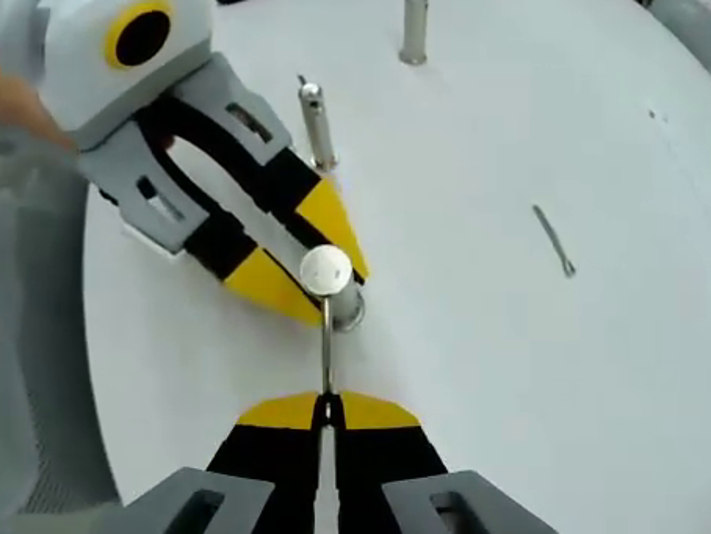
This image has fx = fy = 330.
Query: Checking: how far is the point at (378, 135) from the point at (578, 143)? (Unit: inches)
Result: Around 6.8 inches, point to point.
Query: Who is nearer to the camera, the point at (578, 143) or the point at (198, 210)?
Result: Going with the point at (198, 210).
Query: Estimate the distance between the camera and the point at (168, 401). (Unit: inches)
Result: Its depth is about 6.4 inches.
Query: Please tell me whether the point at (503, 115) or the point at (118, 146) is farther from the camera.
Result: That would be the point at (503, 115).
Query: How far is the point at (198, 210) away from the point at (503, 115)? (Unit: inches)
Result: They're about 9.2 inches apart.
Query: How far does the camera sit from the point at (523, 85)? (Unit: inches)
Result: I'd estimate 9.5 inches.
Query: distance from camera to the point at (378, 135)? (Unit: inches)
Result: The camera is 8.7 inches from the point at (378, 135).
